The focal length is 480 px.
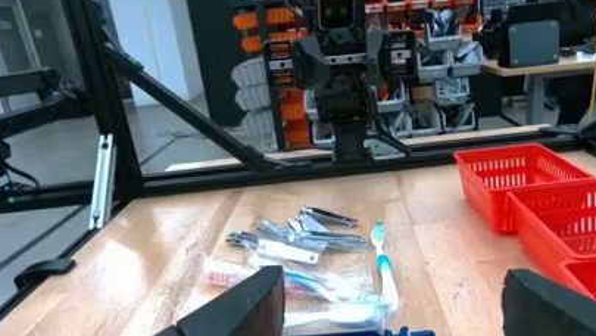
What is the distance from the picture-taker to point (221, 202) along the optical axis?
712 millimetres

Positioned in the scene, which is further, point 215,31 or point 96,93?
point 215,31

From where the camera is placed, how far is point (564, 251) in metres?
0.334

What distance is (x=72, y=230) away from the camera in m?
0.864

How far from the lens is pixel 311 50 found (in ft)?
1.843

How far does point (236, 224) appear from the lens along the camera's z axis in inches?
24.42

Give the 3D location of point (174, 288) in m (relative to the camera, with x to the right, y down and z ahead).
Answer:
(-0.124, 0.122, 0.485)

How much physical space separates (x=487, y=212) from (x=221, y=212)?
0.357m

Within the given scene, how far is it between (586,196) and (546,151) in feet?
0.439

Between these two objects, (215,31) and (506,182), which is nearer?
(506,182)

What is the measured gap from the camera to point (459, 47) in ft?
7.100

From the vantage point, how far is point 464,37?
2144 mm

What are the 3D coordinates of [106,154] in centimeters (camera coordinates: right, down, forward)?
(-28.5, -2.0, 74.5)

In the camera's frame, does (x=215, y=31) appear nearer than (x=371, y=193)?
No

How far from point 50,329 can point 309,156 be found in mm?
470

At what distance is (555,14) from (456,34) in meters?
0.438

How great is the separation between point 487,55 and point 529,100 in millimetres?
416

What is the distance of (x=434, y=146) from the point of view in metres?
0.774

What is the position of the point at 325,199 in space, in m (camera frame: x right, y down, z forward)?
(0.040, 0.045, 0.663)

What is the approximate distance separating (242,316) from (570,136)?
2.519 feet

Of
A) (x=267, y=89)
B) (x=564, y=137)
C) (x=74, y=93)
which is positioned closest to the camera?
(x=564, y=137)

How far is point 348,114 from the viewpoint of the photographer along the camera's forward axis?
0.731m

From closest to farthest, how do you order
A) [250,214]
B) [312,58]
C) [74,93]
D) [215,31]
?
[312,58] < [250,214] < [74,93] < [215,31]
